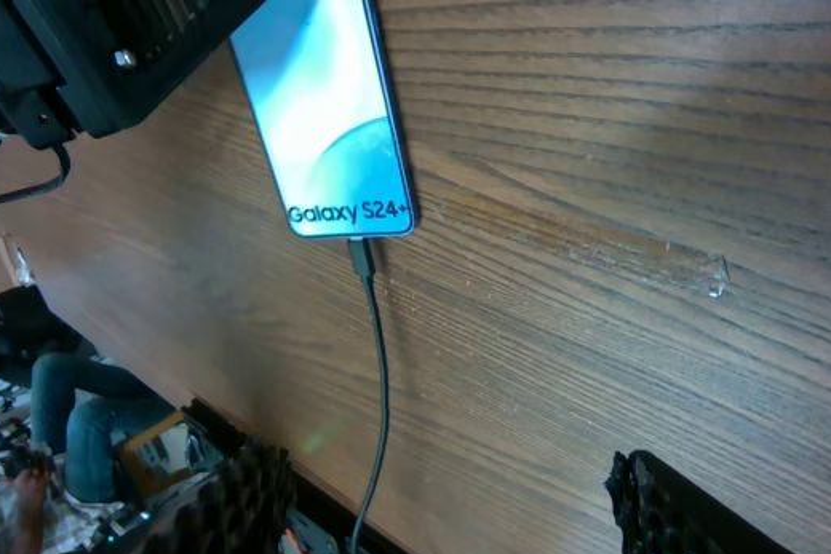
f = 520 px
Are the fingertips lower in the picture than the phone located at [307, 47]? yes
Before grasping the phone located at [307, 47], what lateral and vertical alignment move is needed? 2.8 inches to the left, 2.8 inches up
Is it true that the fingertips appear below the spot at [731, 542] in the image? no
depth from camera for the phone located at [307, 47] 9.2 inches
